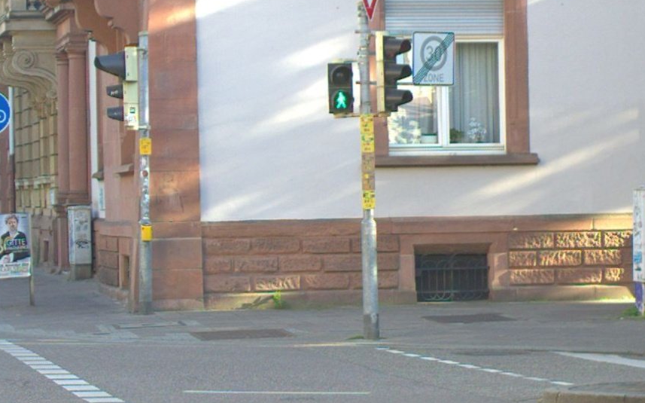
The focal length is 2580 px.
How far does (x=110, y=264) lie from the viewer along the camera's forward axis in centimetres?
4337

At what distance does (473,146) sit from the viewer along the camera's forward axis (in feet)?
110

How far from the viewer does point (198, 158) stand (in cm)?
3232

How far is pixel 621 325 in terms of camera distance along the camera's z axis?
28502 millimetres

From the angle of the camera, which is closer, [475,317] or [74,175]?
[475,317]

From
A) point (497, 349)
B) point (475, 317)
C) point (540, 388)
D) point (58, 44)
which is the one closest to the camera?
point (540, 388)

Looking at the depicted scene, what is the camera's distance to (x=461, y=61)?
28237 mm

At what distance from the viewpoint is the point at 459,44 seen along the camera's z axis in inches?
1110

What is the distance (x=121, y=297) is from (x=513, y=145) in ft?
20.6

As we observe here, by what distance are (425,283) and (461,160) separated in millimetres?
1620

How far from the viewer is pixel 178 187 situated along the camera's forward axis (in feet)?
106

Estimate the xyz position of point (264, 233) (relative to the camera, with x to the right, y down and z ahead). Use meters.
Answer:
(-0.73, 0.40, 32.55)

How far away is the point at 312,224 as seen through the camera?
1285 inches

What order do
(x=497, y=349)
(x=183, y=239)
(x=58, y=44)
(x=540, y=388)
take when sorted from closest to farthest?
1. (x=540, y=388)
2. (x=497, y=349)
3. (x=183, y=239)
4. (x=58, y=44)

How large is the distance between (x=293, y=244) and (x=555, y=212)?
347 centimetres

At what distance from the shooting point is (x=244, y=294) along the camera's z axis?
3246cm

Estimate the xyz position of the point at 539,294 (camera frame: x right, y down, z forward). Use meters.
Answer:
(2.77, 1.18, 33.11)

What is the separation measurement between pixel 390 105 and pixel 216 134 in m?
2.27

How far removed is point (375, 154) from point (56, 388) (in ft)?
43.8

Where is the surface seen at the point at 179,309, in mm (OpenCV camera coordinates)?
(-1784, 1338, 32084)

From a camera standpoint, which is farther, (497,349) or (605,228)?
(605,228)

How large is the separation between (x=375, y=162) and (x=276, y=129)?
4.36 ft

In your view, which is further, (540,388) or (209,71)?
(209,71)
